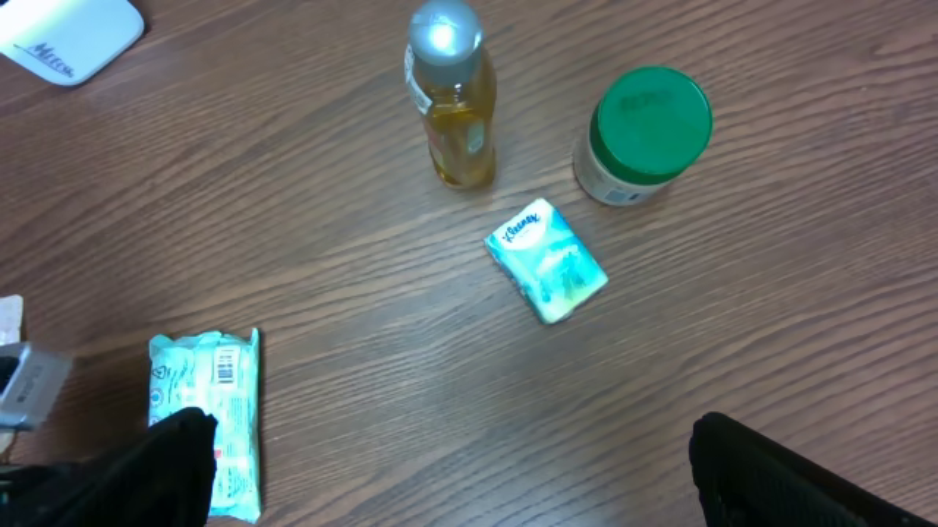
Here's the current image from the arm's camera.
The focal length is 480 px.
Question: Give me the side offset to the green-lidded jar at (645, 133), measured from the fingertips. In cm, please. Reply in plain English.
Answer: The left/right gap between the gripper fingers and the green-lidded jar at (645, 133) measures 10.1 cm right.

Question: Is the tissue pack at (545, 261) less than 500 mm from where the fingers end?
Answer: Yes.

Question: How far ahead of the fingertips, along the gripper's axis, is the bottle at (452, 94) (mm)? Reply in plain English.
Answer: The along-axis distance from the fingertips to the bottle at (452, 94) works out to 163 mm.

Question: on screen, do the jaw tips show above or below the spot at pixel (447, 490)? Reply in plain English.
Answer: The jaw tips appear above the spot at pixel (447, 490) in the photo.

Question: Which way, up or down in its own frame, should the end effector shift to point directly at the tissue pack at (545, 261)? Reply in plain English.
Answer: In the end effector's frame, the vertical direction toward the tissue pack at (545, 261) is down.

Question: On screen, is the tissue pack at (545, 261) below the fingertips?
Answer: No.

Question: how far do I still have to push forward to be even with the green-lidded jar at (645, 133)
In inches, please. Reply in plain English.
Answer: To be level with the green-lidded jar at (645, 133), the gripper must still advance 8.1 in.

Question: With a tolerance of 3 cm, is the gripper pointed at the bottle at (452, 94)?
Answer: No.

